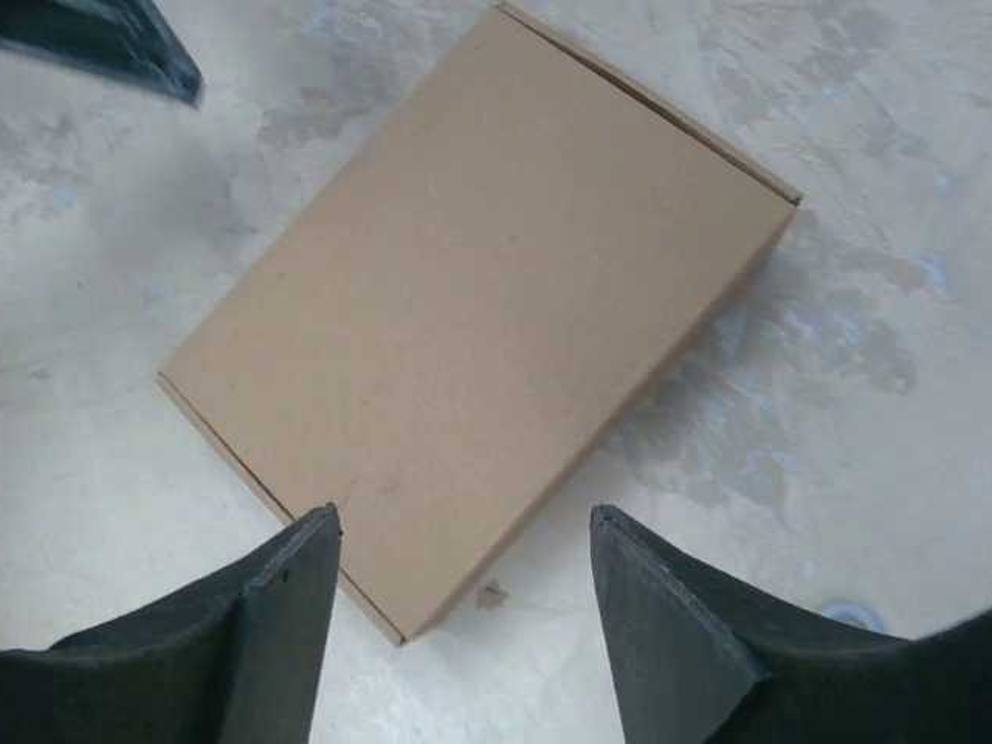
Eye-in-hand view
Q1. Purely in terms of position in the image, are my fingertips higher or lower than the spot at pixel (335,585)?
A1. higher

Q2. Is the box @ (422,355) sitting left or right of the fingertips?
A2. left

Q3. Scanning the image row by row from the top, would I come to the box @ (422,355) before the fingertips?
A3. yep

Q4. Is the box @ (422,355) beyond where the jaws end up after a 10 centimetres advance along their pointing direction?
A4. yep

